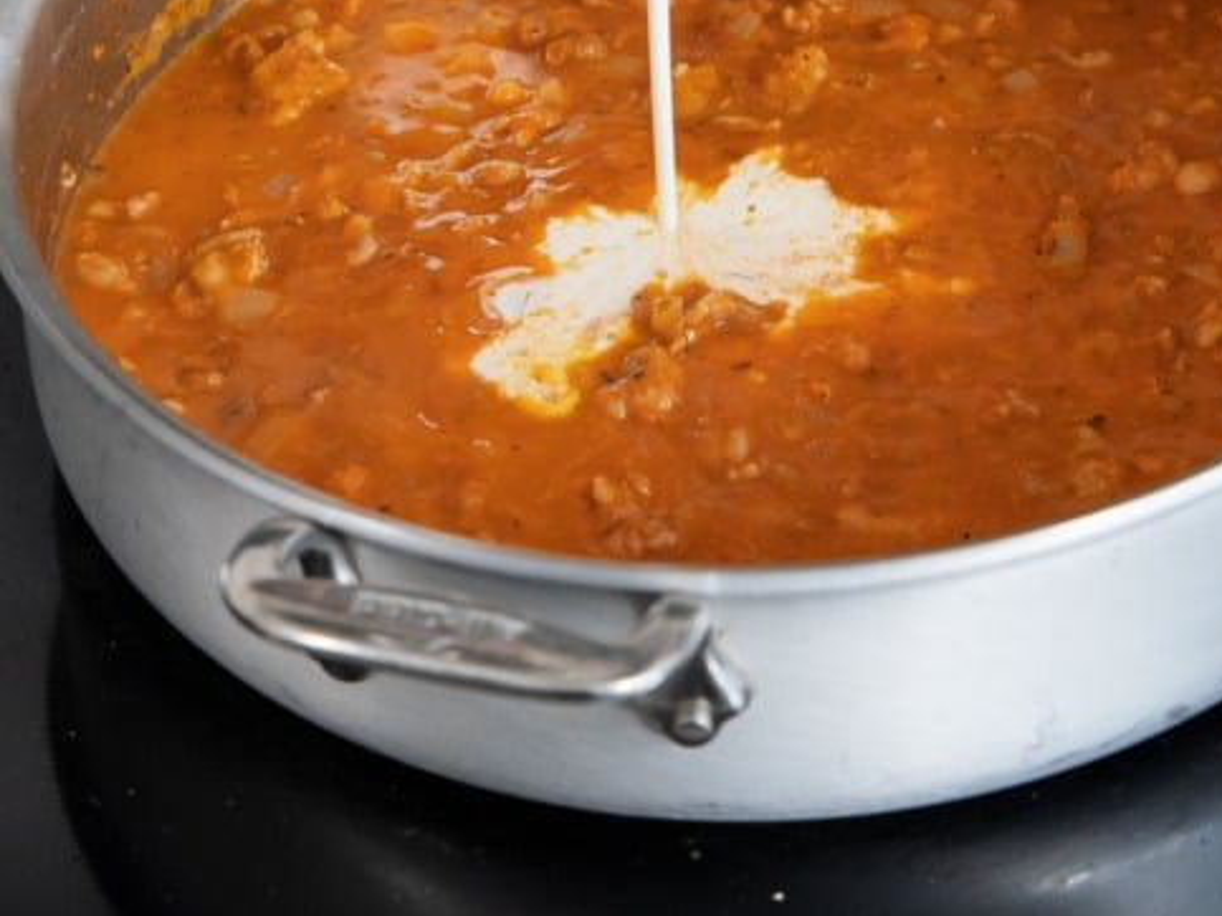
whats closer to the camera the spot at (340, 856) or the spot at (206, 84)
spot at (340, 856)

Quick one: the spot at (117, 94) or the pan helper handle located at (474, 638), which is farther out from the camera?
spot at (117, 94)

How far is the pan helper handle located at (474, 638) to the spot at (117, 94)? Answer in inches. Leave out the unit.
11.4

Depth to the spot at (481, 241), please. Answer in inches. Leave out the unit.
41.0

